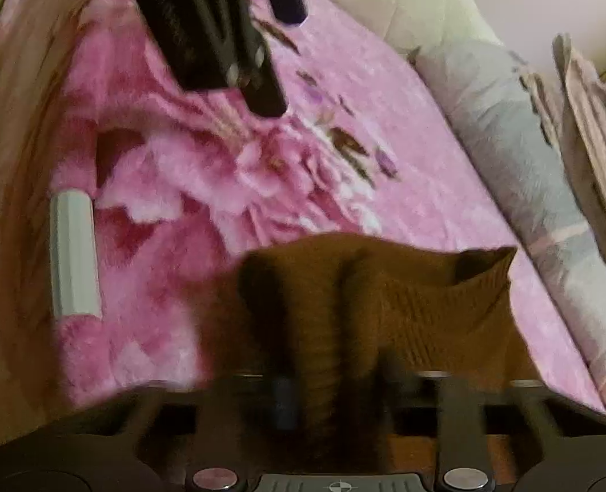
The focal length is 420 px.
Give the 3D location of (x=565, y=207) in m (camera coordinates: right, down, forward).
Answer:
(0.502, -0.076, 0.697)

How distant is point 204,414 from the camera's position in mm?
76

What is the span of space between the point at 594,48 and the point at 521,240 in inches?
58.74

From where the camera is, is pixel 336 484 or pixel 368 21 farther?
pixel 368 21

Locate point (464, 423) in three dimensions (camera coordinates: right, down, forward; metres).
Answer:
(0.030, 0.033, 0.070)

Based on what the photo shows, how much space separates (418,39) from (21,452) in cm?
111.9

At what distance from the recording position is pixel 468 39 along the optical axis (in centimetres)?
93.3

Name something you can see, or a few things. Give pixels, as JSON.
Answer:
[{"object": "sweater", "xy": [398, 304]}]

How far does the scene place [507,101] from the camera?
0.806 m

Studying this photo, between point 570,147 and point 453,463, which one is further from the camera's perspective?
point 570,147

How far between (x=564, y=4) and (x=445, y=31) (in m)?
0.767

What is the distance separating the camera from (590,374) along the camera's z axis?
1.869 feet

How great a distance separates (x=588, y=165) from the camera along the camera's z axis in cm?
76.5

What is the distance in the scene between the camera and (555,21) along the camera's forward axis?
1260 mm

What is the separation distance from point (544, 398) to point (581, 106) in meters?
0.998

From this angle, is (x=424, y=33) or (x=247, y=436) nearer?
(x=247, y=436)

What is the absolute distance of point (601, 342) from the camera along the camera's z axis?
57.0 cm

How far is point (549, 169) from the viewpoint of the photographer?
29.19 inches
